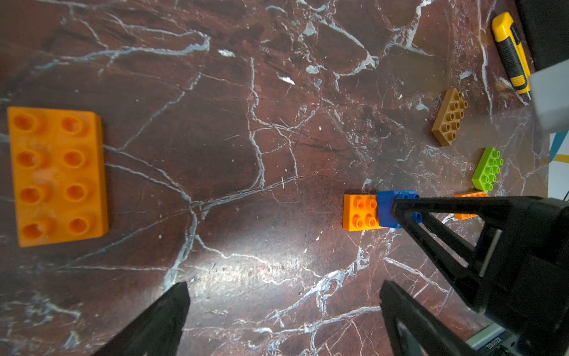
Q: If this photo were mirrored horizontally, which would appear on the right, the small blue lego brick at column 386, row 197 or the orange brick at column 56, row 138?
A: The orange brick
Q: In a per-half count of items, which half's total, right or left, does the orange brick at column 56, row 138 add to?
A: Left
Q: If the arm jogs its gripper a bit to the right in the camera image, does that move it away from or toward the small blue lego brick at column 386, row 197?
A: Toward
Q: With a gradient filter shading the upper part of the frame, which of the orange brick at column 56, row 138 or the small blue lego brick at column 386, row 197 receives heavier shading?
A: The orange brick
